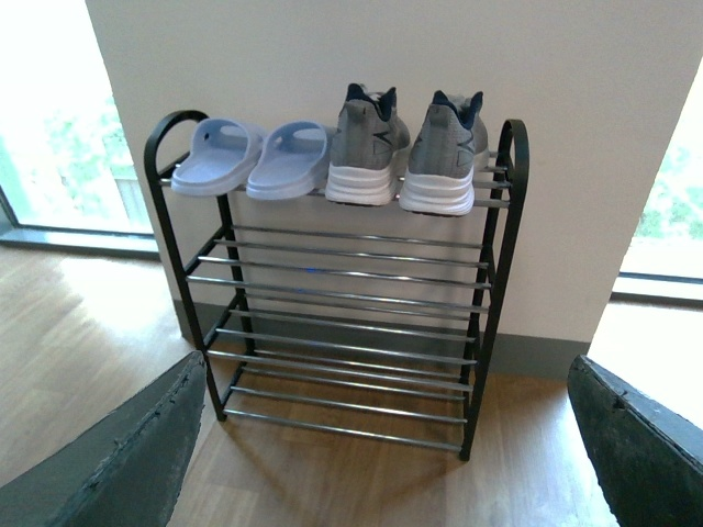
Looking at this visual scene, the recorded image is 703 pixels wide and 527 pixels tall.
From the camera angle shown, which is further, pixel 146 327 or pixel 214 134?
pixel 146 327

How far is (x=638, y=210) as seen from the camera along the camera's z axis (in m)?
0.674

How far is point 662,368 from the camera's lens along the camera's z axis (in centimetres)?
95.8

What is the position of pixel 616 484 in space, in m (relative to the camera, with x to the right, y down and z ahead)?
(0.051, 0.041, 0.083)

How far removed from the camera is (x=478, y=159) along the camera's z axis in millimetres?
516

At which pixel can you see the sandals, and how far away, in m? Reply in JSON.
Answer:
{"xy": [255, 159], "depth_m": 0.586}

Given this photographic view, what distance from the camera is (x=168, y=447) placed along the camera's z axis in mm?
81

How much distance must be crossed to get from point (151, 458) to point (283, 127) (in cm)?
54.3

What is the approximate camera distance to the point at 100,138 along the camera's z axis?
132.4 cm

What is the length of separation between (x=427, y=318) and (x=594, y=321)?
0.315 meters

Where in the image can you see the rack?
(500, 253)

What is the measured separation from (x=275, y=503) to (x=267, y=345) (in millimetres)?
346

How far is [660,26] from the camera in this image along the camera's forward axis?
0.543 metres

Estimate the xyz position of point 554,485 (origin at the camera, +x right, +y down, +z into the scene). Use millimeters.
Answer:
(346, 372, 742)

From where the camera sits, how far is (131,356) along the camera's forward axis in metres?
1.023

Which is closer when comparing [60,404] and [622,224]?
[622,224]

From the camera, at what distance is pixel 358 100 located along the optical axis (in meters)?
0.492

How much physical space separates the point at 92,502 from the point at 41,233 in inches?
70.00

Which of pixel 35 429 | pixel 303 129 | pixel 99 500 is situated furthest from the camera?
pixel 35 429
